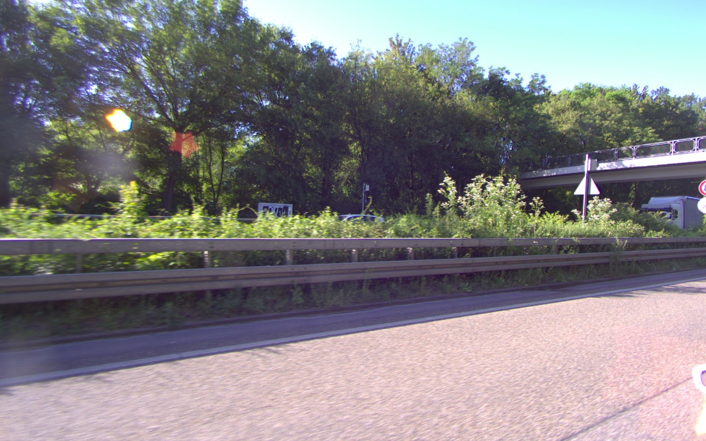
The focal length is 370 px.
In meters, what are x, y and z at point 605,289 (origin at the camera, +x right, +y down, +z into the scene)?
(6.01, 1.57, 8.67)

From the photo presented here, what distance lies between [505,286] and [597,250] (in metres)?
4.60

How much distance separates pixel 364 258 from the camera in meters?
7.79

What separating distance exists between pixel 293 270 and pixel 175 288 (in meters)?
1.79

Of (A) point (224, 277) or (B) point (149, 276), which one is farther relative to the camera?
(A) point (224, 277)

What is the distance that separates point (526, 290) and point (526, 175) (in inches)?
1205

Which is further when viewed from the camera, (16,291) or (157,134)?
(157,134)

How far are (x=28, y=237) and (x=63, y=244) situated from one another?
105cm

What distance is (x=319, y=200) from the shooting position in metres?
29.0

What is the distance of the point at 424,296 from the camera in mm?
7091

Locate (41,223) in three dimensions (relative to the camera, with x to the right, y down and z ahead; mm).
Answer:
(-4684, 39, 5555)

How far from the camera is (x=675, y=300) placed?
7578mm

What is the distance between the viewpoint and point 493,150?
3094 cm

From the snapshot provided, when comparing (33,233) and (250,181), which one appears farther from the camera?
(250,181)

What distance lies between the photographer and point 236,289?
6271 mm

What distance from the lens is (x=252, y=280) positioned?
18.8 feet

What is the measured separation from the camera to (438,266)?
7.73 meters

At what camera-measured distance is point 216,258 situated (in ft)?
19.3

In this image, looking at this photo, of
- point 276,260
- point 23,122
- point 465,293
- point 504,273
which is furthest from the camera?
point 23,122

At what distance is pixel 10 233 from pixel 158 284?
234 centimetres

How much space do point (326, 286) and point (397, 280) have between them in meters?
1.74

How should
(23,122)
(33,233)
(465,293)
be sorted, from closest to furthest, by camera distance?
1. (33,233)
2. (465,293)
3. (23,122)

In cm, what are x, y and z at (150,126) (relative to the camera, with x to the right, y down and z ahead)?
(-1088, -484, 1982)
